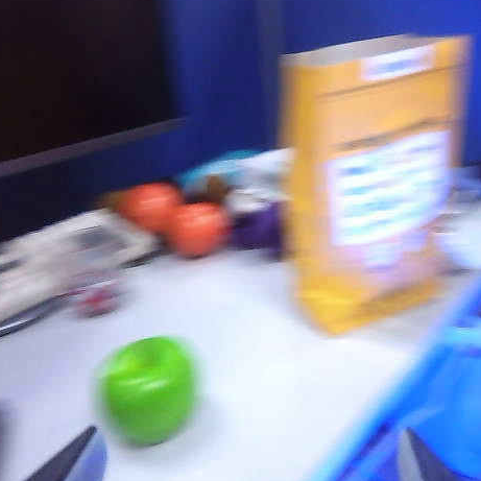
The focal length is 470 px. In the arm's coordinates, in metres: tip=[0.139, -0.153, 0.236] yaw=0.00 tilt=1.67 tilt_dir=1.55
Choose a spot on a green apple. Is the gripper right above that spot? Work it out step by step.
Green apple: at (147, 378)
Spot straight below the gripper: below the image
Gap right in the image ≈ -0.128 m
Gap up in the image ≈ 0.224 m
Image right, in the arm's axes = (cos(yaw), sin(yaw)) = (cos(0.00), sin(0.00)) = (1.000, 0.000)
Image up, in the arm's axes = (-sin(yaw), cos(yaw)) = (0.000, 1.000)
Move = gap right × image right + gap up × image up = -0.128 × (1.000, 0.000) + 0.224 × (0.000, 1.000) = (-0.128, 0.224) m
Goal = tip + move = (0.139, -0.153) + (-0.128, 0.224) = (0.011, 0.071) m
Length of the move = √((-0.128)² + 0.224²) = 0.258 m
Lined up (within 0.02 m)? 0.258 ≥ 0.02, so no
